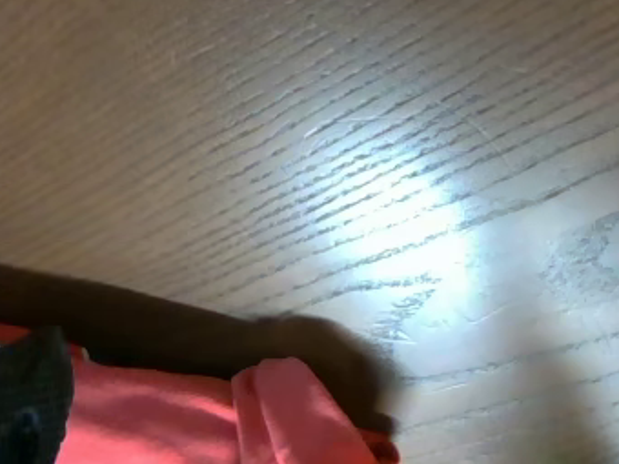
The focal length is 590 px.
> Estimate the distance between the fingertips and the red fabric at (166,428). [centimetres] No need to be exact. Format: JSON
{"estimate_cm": 18}
